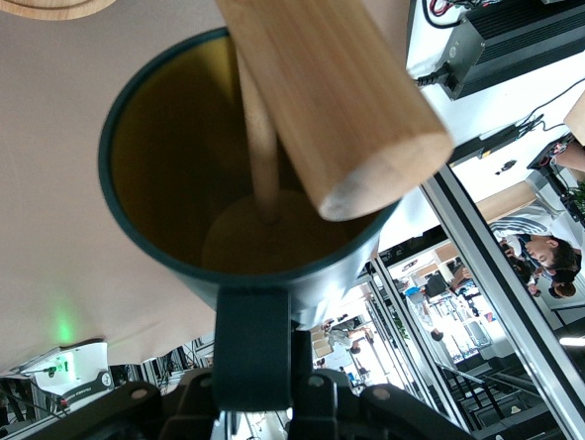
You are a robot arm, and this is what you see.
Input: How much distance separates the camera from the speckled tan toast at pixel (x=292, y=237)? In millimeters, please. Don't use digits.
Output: no speckled tan toast visible
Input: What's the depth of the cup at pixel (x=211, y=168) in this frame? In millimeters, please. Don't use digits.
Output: one hundred forty-nine millimetres
